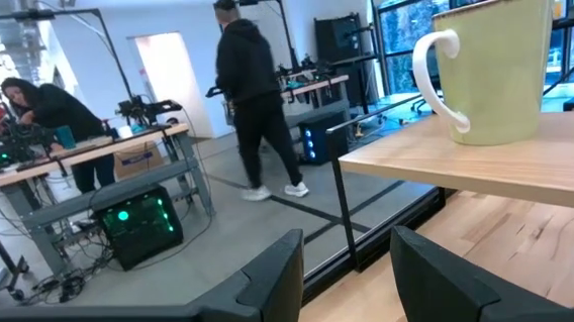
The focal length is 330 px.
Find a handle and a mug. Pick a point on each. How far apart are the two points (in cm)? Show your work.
Handle: pixel (446, 38), depth: about 27.4 cm
Mug: pixel (490, 35), depth: about 25.8 cm
Offset across the image: about 3.0 cm
Depth offset = 27.4 - 25.8 = 1.6 cm
Total distance = sqrt(offset across the image^2 + depth offset^2) = sqrt(3.0^2 + 1.6^2) = 3.4 cm
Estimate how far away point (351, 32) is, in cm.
454.6
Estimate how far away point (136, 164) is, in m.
2.707
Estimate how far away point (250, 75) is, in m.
2.380
